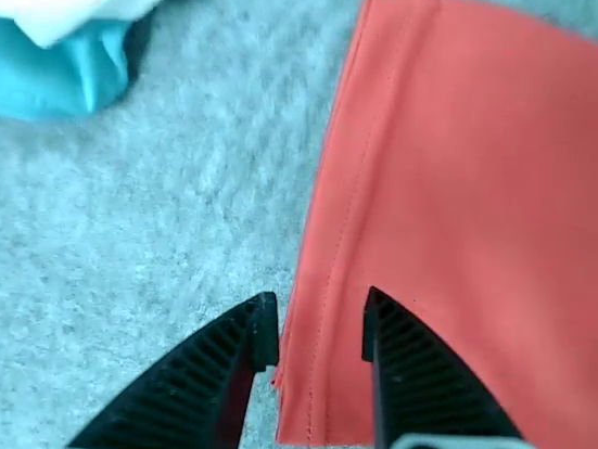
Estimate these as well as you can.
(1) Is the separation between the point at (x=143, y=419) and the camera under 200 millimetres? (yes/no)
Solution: yes
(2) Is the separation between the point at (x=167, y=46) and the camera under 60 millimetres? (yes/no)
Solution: no
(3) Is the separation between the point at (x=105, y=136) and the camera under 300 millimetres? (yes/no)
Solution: yes
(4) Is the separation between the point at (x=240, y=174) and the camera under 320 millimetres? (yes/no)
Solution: yes
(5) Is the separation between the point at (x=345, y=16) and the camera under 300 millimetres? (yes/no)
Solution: yes
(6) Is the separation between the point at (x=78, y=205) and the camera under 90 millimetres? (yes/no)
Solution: no
